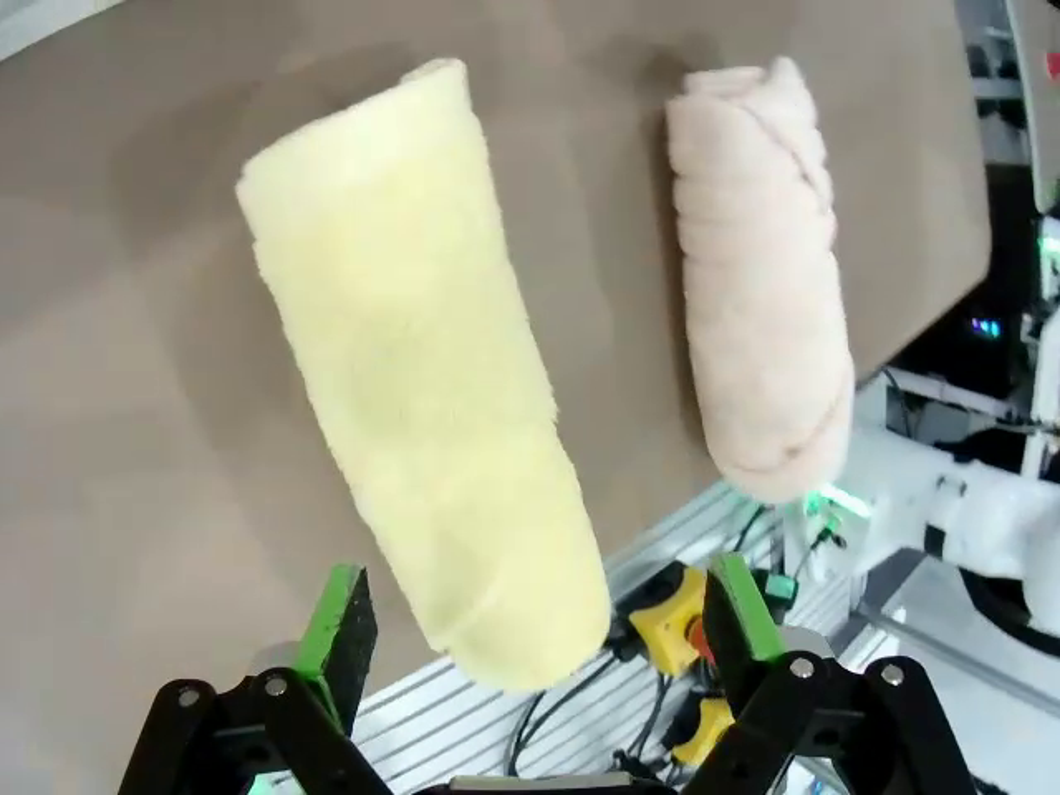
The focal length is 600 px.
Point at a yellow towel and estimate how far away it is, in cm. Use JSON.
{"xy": [413, 380], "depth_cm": 17.1}
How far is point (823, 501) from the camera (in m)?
0.62
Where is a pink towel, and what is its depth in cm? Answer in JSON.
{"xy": [762, 280], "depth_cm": 25.0}
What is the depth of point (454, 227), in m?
0.16
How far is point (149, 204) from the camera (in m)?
0.17
